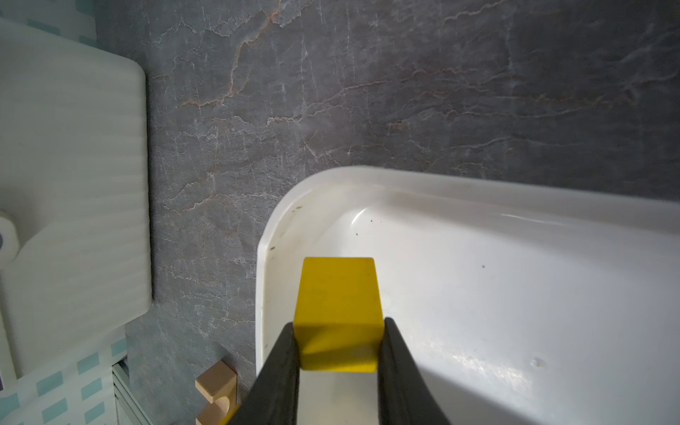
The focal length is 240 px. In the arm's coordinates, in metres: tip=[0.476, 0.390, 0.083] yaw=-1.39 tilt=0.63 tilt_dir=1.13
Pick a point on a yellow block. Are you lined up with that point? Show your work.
Yellow block: pixel (337, 294)
Going straight down, the gripper lands at: (335, 341)
Error right in the picture ~ 0.002 m
Error up in the picture ~ 0.020 m
Picture right, in the arm's axes = (cos(yaw), sin(yaw)) = (cos(-1.39), sin(-1.39)) = (0.180, -0.984)
Picture up, in the arm's axes = (-sin(yaw), cos(yaw)) = (0.984, 0.180)
Move = error right * picture right + error up * picture up = 0.002 * (0.180, -0.984) + 0.020 * (0.984, 0.180) = (0.020, 0.002) m
Target = tip + move = (0.476, 0.390) + (0.020, 0.002) = (0.496, 0.392) m
Length of the move = sqrt(0.020**2 + 0.002**2) = 0.02010 m
Lined up (within 0.02 m)? 0.02010 >= 0.02, so no
